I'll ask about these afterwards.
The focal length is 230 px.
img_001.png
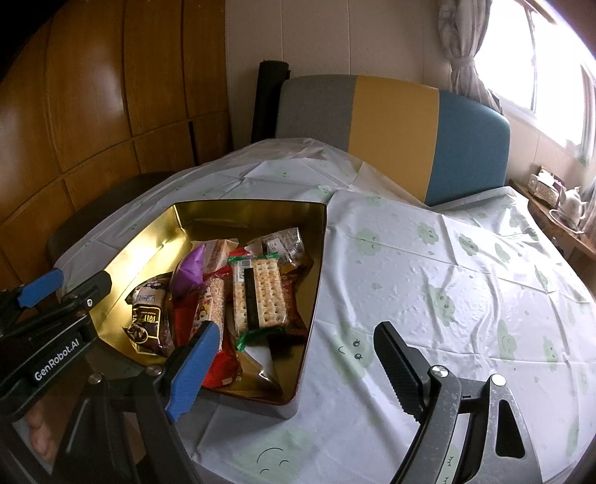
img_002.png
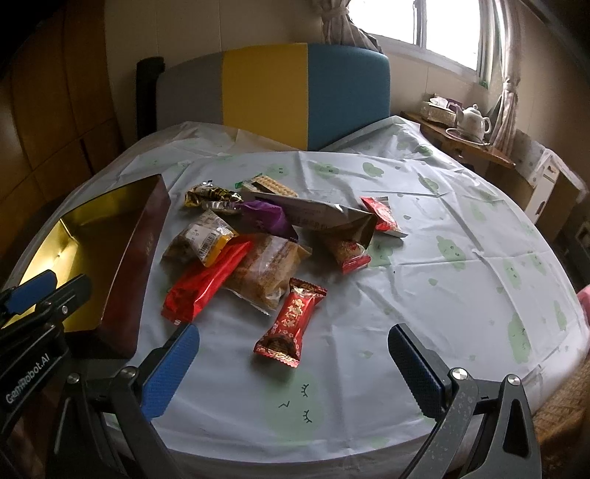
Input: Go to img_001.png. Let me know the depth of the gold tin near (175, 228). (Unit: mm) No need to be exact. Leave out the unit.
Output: 375
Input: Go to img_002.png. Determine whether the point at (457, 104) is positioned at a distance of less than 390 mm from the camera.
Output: No
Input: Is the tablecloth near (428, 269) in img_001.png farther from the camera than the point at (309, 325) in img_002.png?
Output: Yes
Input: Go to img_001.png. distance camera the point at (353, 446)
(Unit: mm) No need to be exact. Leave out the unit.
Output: 138
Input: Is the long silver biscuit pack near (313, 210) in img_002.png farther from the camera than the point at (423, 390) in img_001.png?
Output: Yes
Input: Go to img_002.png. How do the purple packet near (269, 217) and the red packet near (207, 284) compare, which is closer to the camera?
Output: red packet
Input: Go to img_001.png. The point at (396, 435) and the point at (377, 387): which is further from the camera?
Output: point at (377, 387)
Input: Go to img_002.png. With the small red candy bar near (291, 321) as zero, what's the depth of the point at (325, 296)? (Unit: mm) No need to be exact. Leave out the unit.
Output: 35
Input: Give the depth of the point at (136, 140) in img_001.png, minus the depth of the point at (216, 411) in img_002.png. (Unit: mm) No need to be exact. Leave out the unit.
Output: 635
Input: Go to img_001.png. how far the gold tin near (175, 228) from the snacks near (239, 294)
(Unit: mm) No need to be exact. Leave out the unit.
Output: 251
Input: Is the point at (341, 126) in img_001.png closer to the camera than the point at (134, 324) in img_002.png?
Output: No
